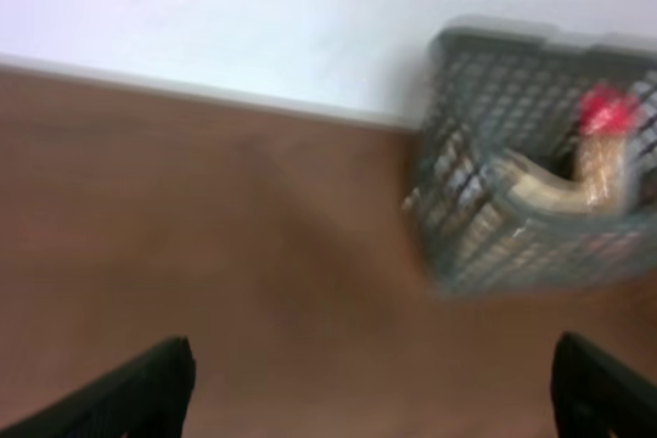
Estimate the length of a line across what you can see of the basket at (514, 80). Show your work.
True size ≈ 34.9 cm
Edge pixels: (571, 49), (571, 285)
Size in pixels = 285 − 49 = 236 px
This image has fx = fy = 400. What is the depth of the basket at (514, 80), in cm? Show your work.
Distance = focal length × true size / size in pixels = 400 × 34.9 / 236 = 59.2 cm
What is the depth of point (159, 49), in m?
0.647
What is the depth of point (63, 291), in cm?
49.0
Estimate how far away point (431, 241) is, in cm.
58.7
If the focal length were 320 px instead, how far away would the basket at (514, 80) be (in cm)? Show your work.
Distance = focal length × true size / size in pixels = 320 × 34.9 / 236 = 47.3 cm
